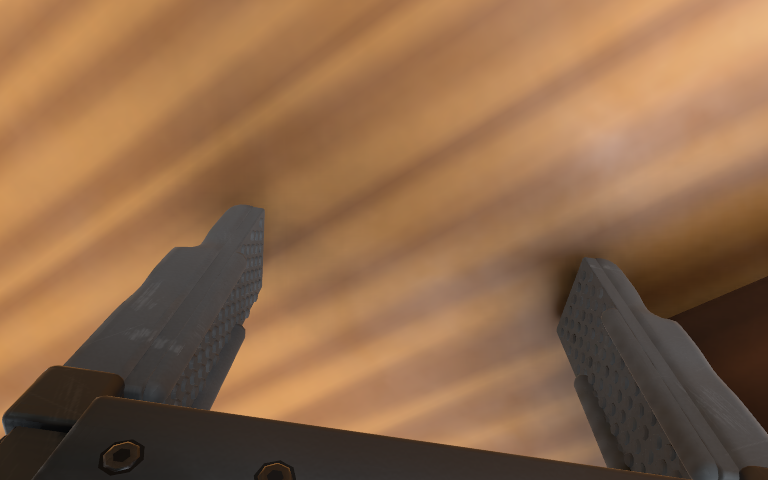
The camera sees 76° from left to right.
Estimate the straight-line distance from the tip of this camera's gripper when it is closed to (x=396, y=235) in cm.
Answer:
1.3

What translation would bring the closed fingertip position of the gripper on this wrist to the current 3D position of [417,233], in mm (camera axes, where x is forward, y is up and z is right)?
(3, 12, 0)

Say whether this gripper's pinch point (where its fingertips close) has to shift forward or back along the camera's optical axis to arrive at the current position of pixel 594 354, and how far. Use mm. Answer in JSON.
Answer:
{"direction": "back", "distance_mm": 23}

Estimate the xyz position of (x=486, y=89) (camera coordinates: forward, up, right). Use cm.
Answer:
(13.6, 4.1, 2.8)

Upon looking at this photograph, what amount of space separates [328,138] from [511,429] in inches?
4.90

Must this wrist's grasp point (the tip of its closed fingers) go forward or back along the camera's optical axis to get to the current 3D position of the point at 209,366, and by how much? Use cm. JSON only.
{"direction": "back", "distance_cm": 4.1}

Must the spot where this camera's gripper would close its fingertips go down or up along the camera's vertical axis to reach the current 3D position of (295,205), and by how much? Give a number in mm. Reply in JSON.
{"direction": "up", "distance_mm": 21}

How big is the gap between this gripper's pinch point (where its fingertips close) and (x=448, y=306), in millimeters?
21

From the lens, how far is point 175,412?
0.208ft

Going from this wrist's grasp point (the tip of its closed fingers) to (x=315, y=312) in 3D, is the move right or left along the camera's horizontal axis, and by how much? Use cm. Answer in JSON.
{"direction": "left", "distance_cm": 3.4}

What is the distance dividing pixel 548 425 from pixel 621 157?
10.0 cm

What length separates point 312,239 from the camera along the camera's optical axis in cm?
16.0

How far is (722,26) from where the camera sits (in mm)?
124

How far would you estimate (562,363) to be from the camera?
16.9 centimetres

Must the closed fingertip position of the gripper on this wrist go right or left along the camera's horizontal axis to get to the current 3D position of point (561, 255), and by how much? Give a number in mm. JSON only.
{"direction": "right", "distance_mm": 45}

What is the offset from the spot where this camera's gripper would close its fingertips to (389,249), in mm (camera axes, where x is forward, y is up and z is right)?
(6, 7, -8)

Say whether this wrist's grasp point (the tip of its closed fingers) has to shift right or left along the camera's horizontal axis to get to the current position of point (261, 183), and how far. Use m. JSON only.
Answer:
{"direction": "left", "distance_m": 0.048}

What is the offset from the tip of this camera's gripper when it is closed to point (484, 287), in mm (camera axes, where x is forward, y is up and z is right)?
(8, -6, 22)

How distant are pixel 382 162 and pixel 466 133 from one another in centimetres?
2.6

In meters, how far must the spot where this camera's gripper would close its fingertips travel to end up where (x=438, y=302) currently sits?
0.018
